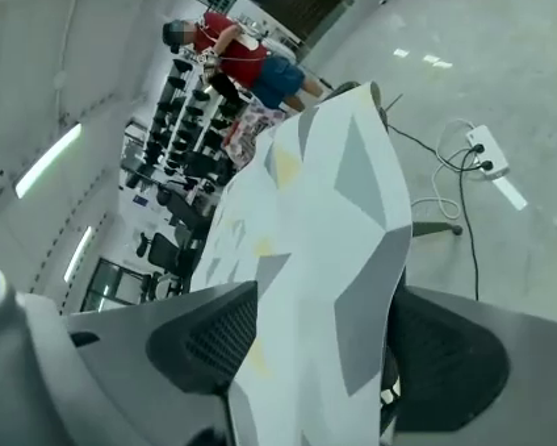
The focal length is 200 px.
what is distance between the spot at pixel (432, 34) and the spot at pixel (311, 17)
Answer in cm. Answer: 416.0
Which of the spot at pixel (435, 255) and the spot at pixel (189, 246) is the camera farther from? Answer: spot at pixel (189, 246)
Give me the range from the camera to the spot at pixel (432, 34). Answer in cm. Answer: 76.3
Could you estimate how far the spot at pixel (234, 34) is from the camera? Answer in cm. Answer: 113.6
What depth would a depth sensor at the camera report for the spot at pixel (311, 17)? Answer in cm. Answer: 316.9
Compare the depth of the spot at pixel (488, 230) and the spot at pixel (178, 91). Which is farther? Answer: spot at pixel (178, 91)
